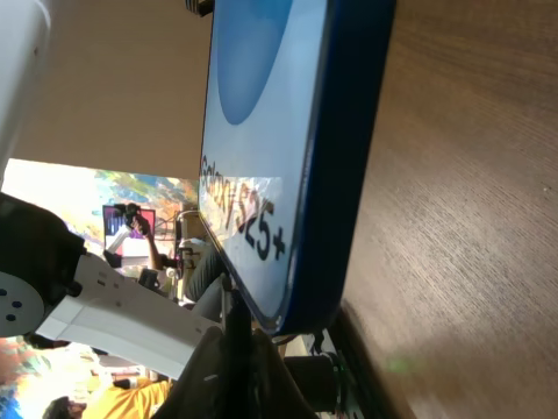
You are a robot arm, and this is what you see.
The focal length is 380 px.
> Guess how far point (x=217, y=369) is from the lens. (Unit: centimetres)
Looks like 6.9 cm.
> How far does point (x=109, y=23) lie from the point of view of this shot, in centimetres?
Around 67.0 cm.
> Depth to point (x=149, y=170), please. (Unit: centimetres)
Looks like 81.4 cm.
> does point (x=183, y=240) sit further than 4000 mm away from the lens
no
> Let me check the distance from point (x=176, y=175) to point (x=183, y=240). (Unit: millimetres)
Close to 1695 mm.
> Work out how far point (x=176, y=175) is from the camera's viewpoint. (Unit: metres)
0.837 m or so.
